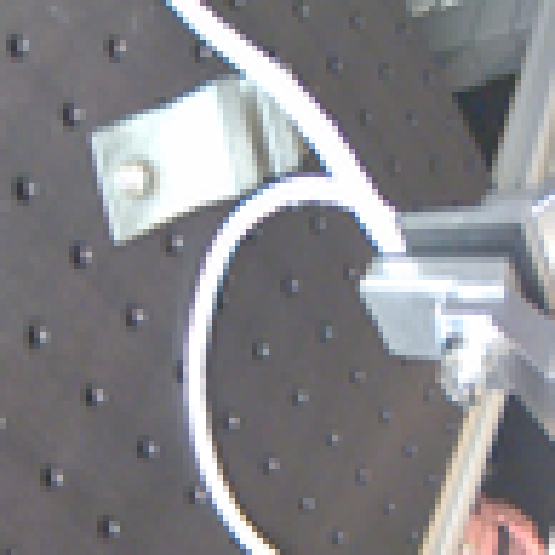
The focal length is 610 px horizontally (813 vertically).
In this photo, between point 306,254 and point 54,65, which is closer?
point 54,65

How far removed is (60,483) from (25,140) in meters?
0.083

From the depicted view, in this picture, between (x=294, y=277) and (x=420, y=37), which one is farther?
(x=420, y=37)

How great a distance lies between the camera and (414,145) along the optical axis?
296mm

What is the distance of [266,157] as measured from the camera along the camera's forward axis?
22.3 cm

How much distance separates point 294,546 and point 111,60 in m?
0.161

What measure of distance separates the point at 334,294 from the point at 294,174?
0.043m

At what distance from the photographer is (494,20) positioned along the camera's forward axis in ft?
2.270

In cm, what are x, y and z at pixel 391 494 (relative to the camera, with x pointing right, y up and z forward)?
(5.5, -7.8, 28.3)

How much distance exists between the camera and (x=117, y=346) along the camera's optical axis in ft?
0.651

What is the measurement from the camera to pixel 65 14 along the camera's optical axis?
187 mm

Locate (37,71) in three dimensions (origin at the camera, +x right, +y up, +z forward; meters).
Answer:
(-0.077, 0.050, 0.181)

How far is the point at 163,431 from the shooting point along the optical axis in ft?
0.684

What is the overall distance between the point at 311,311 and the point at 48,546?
0.125m

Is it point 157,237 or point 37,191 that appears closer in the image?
point 37,191

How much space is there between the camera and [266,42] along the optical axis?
239mm

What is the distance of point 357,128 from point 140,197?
11.2 centimetres

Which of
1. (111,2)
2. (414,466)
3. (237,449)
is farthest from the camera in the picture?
(414,466)

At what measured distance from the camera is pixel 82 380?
19.0 centimetres

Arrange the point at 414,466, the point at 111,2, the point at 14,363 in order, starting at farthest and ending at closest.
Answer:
1. the point at 414,466
2. the point at 111,2
3. the point at 14,363

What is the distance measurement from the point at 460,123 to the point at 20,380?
0.248m

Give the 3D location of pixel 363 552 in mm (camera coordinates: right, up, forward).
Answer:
(40, -96, 271)

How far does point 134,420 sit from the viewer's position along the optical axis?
0.662 ft
